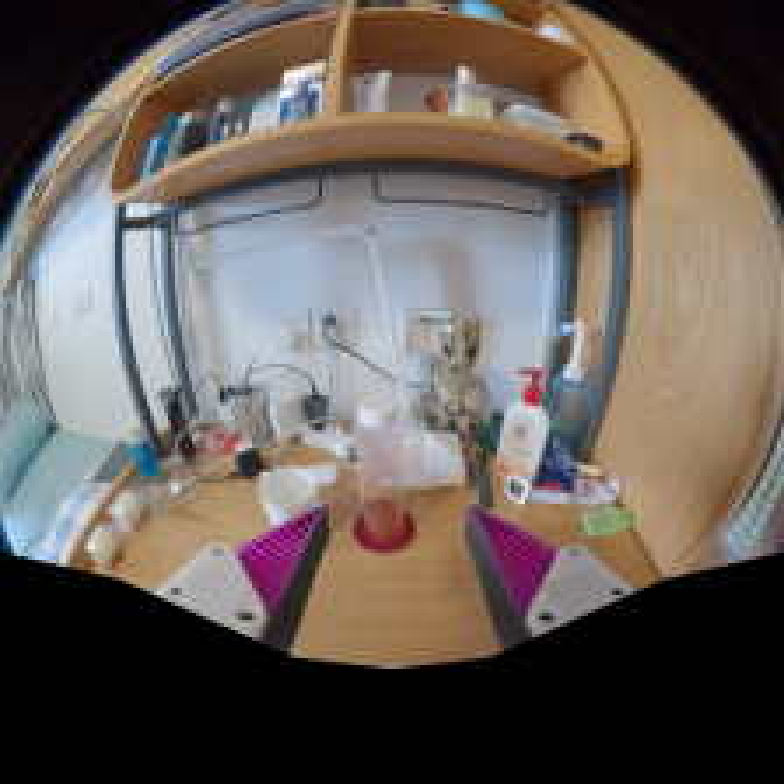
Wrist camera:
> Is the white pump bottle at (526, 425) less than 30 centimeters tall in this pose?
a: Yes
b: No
a
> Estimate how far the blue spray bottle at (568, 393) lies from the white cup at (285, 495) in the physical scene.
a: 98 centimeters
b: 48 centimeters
b
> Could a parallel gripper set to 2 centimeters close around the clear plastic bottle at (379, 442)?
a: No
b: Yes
a
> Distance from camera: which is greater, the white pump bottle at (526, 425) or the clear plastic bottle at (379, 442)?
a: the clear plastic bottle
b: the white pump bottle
b
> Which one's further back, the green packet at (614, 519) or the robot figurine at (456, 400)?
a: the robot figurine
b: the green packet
a
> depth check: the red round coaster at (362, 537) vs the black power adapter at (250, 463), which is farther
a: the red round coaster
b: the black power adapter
b
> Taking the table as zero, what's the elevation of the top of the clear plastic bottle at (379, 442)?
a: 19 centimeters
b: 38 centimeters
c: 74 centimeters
a
